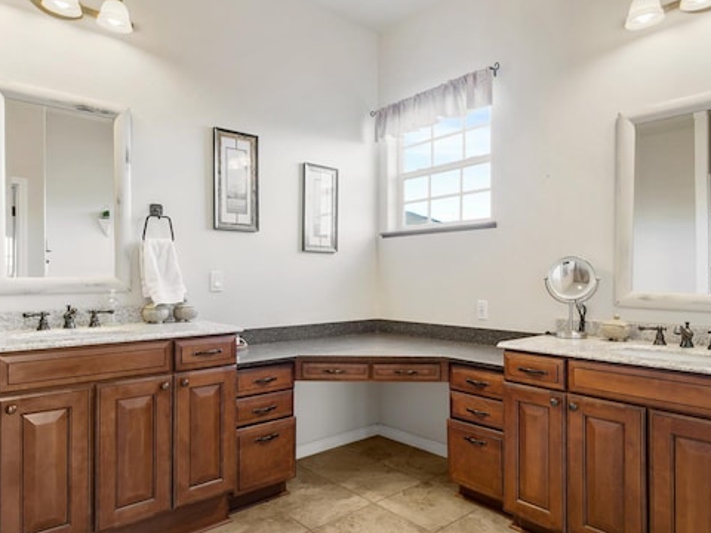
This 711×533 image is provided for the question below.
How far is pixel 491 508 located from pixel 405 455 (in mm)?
868

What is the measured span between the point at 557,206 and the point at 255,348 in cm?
199

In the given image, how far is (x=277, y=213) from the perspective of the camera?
328 cm

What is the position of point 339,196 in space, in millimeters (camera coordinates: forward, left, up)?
(3621, 114, 525)

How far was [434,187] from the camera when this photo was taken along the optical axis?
3537 millimetres

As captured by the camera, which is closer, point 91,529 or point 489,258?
point 91,529

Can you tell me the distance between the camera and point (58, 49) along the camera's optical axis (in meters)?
2.47

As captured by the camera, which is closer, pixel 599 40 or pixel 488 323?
pixel 599 40

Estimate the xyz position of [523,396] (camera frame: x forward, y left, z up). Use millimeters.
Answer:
(2288, -804, -620)

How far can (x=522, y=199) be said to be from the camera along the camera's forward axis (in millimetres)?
2944

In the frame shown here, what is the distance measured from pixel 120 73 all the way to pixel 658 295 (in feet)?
9.90

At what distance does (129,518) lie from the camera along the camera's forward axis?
6.92 ft

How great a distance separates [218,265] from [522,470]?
80.1 inches

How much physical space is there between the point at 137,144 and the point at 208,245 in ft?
2.22

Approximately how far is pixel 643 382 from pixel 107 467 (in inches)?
88.4

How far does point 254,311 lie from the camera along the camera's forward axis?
314 cm

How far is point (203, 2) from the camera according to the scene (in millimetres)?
2958

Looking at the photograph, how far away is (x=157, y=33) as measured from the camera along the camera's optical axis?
2781mm

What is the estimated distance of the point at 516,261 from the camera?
296cm

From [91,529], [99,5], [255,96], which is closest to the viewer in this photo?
[91,529]

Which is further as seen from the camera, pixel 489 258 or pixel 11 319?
pixel 489 258

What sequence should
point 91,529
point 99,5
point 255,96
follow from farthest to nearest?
point 255,96, point 99,5, point 91,529

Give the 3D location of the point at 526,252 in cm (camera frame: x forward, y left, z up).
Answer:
(291, -104, 8)
